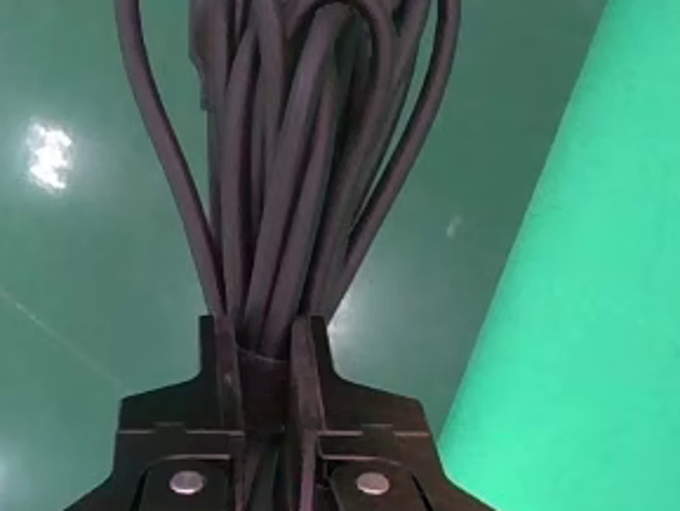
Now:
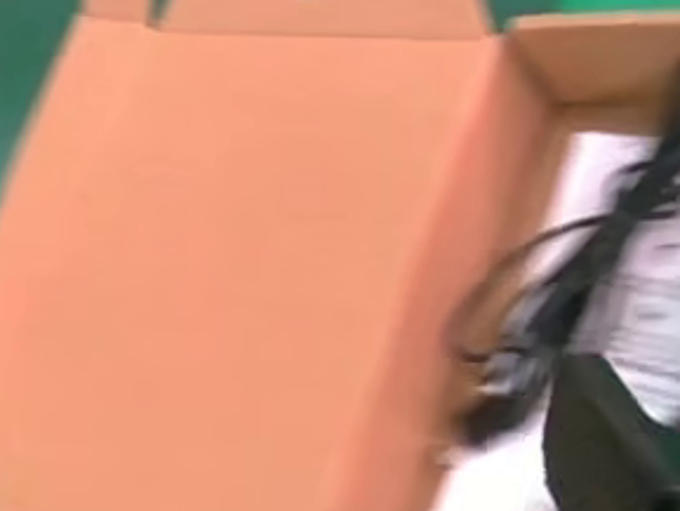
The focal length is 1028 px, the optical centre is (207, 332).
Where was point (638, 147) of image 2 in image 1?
out of view
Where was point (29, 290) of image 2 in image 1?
out of view
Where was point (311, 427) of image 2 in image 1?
out of view
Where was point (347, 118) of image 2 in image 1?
out of view
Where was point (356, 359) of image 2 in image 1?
out of view
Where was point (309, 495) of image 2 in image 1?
out of view
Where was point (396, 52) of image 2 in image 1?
out of view
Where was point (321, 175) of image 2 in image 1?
out of view
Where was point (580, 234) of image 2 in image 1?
out of view
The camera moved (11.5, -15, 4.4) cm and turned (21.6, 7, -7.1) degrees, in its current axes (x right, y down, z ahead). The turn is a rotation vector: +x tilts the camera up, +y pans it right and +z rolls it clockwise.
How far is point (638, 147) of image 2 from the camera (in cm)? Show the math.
In image 1: out of view, so can't triangulate
Depth ≈ 36.8 cm
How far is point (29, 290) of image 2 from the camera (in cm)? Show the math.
In image 1: out of view, so can't triangulate
Depth ≈ 47.0 cm
